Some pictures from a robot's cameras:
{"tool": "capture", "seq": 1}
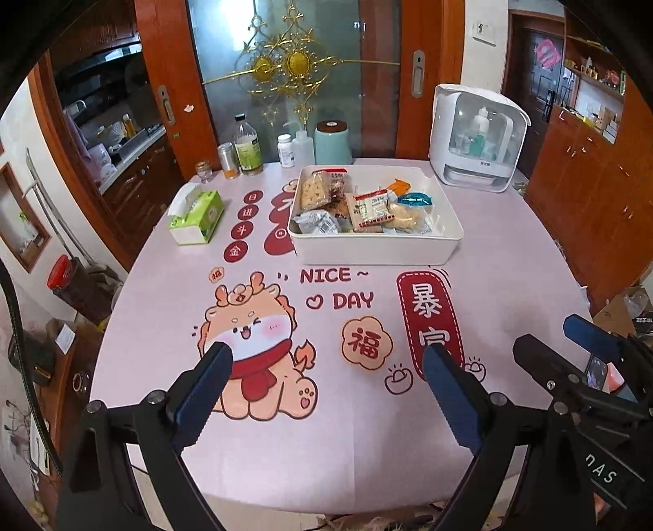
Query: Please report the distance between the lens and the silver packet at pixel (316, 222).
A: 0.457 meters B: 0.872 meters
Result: A: 0.457 meters
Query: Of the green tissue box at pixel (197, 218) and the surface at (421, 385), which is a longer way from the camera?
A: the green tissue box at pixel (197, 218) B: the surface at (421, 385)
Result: A: the green tissue box at pixel (197, 218)
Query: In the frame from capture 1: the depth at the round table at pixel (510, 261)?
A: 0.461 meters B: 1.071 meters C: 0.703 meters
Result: A: 0.461 meters
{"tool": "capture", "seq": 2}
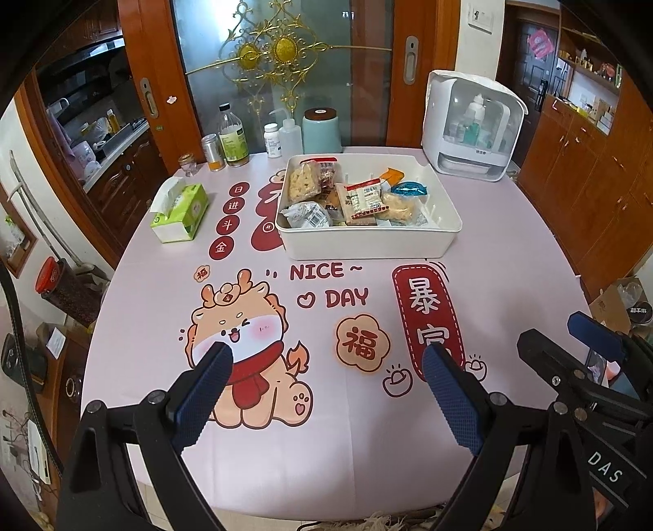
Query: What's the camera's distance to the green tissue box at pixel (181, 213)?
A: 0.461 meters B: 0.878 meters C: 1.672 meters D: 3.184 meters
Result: A: 0.461 meters
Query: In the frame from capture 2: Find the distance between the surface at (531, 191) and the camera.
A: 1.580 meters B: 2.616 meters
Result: A: 1.580 meters
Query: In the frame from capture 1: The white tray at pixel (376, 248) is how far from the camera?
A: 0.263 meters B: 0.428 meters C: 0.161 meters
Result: B: 0.428 meters
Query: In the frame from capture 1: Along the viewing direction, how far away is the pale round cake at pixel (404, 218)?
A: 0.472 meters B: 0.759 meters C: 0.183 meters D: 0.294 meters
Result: A: 0.472 meters
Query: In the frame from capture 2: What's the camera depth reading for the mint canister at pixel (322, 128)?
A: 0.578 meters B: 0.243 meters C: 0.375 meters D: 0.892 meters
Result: A: 0.578 meters
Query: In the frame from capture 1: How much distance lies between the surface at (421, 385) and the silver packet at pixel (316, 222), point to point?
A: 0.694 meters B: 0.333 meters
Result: B: 0.333 meters
